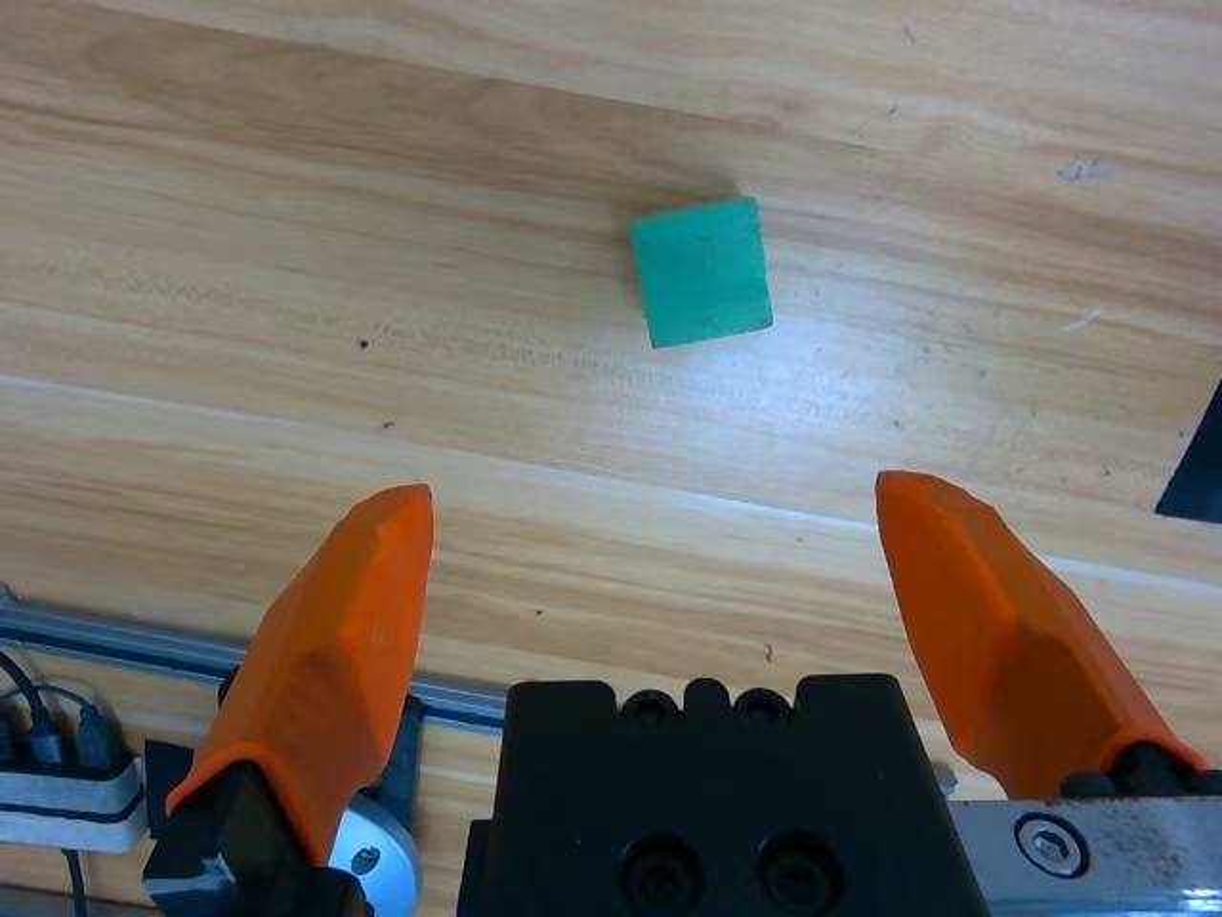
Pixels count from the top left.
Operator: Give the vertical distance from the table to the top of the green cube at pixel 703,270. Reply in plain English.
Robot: It reaches 4.2 cm.
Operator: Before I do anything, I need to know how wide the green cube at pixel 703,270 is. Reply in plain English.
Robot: Looks like 4.0 cm.
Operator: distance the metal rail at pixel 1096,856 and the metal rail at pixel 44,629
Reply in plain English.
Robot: Best guess: 42.0 cm.
